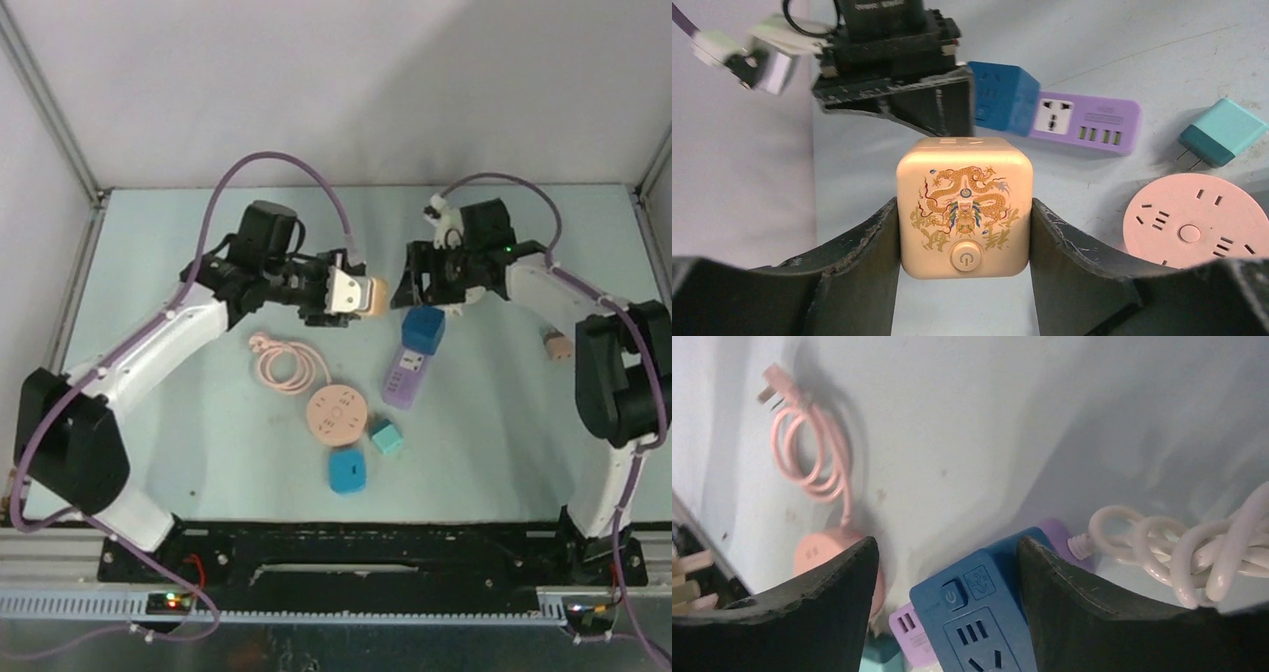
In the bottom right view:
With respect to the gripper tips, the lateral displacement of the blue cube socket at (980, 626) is 0.6 inches to the right.
